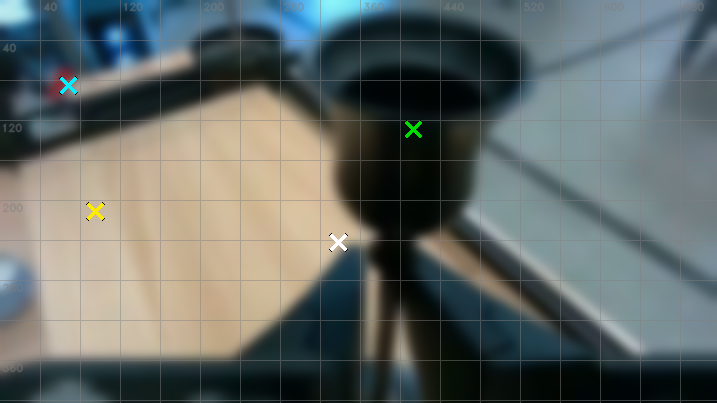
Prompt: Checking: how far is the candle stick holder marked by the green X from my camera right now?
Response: 6.7 centimetres

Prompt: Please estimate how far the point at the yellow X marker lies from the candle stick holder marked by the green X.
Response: 27.4 centimetres

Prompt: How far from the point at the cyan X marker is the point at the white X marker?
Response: 62.3 centimetres

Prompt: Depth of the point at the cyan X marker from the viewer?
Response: 65.8 centimetres

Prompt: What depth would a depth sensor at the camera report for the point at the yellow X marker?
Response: 27.5 centimetres

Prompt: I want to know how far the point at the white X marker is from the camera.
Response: 25.9 centimetres

